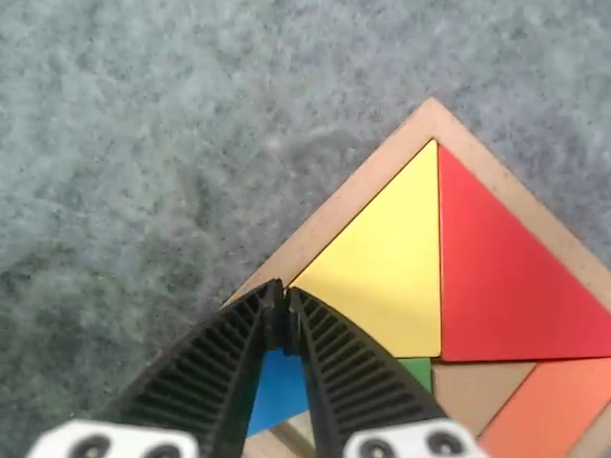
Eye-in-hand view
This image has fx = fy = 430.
The distance between the camera and pixel (150,227) comes out to 0.14 meters.
Pixel (234,95) appears at a camera distance of 0.14 meters.
The estimated depth of pixel (152,256) from the camera is 0.14 meters.
In this image, the depth of pixel (190,191) is roughly 0.14 meters.
Along the camera's viewing axis, pixel (456,279) is 0.14 meters out.
Pixel (533,295) has a depth from the camera of 0.14 meters.
The camera sees pixel (356,176) at a depth of 0.14 meters.
